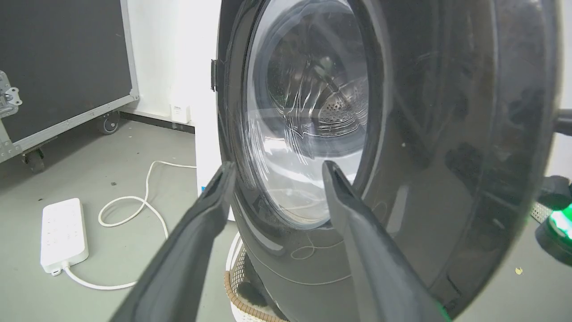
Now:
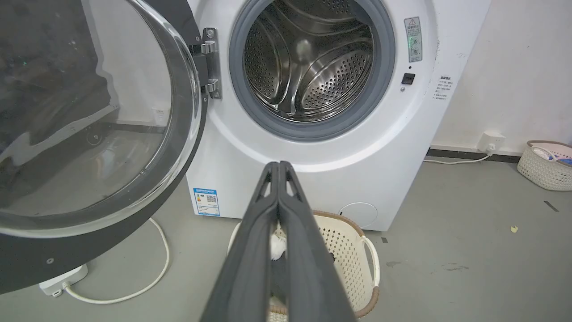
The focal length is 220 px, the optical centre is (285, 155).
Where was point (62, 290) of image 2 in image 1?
[62, 270]
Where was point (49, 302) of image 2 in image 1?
[47, 280]
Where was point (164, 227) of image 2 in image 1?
[167, 221]
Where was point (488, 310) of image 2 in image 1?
out of view
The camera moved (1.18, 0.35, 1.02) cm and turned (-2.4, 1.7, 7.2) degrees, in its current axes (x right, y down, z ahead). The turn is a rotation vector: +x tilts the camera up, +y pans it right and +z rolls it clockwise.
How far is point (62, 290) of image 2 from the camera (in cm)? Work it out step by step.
Same point in image 1: (62, 270)
Lens distortion: too large to triangulate
Depth by eye ≈ 49.6 cm
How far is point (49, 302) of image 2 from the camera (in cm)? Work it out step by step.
Same point in image 1: (47, 280)
Lens distortion: too large to triangulate
Depth by eye ≈ 47.0 cm
